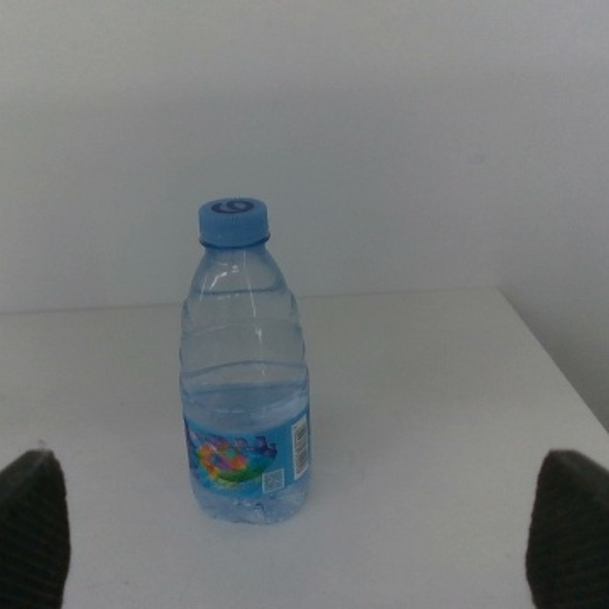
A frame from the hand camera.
How much lateral travel brings the tool tip in line with the bottle, in cm?
Answer:
Around 1.5 cm left.
Project the fingertip-to-bottle vector onto the approach axis: how long is it, in cm?
Answer:
23.1 cm.
